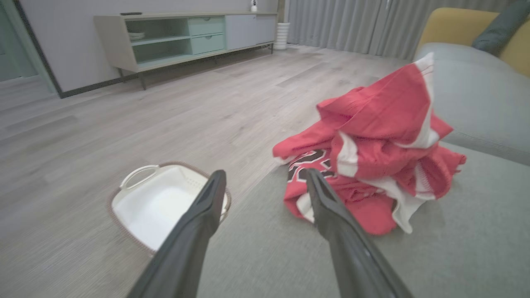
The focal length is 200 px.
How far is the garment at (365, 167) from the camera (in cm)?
20.3
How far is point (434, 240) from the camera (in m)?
0.202
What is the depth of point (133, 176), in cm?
57.1
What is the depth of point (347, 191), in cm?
23.2
